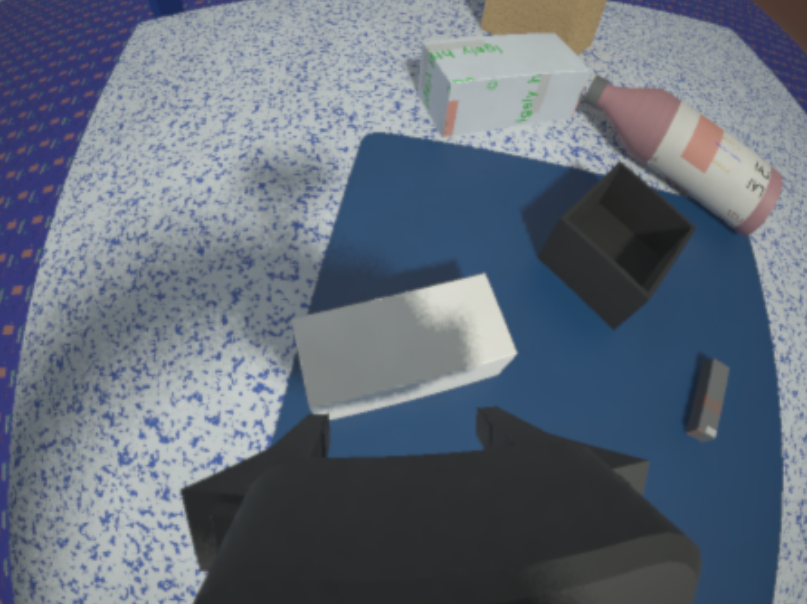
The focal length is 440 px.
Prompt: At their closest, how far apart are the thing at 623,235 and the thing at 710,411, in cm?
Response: 7.2

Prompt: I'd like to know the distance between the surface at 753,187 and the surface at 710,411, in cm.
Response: 18.9

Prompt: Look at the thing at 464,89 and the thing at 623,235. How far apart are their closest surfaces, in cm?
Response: 9.6

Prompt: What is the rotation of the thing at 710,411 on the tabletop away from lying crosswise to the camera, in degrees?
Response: 60

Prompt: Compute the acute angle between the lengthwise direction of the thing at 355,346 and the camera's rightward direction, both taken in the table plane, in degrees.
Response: 16

